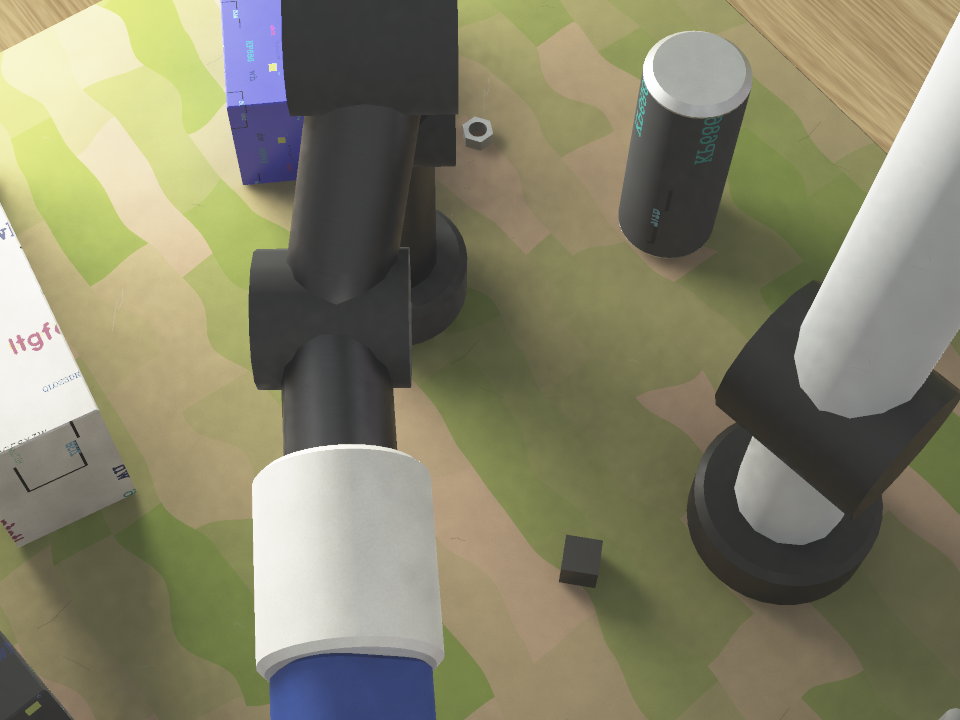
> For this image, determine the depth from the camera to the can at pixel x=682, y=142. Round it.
29 inches
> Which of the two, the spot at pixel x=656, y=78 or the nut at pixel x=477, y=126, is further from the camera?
the nut at pixel x=477, y=126
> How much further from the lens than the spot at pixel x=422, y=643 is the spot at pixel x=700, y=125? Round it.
7 inches
